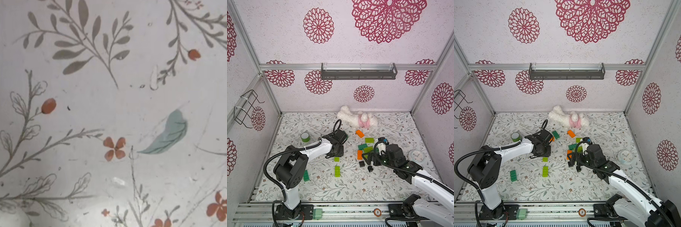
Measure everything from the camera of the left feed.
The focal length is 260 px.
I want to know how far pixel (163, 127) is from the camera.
about 13.4 centimetres
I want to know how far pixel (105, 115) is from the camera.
about 12.5 centimetres
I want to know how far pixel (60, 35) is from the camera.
about 11.7 centimetres
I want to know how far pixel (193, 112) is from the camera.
about 13.8 centimetres
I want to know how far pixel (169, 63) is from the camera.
about 13.3 centimetres
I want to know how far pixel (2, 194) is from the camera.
about 11.3 centimetres
